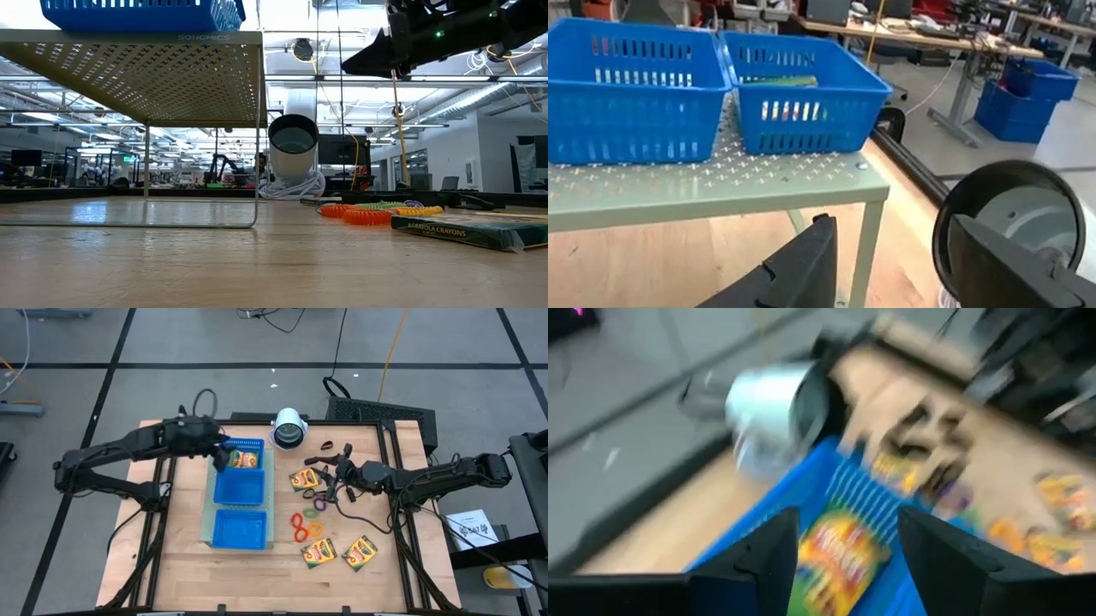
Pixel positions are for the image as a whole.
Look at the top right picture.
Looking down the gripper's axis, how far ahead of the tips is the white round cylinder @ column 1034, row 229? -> 8.4 inches
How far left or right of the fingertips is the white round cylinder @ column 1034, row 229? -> right 6.0 inches
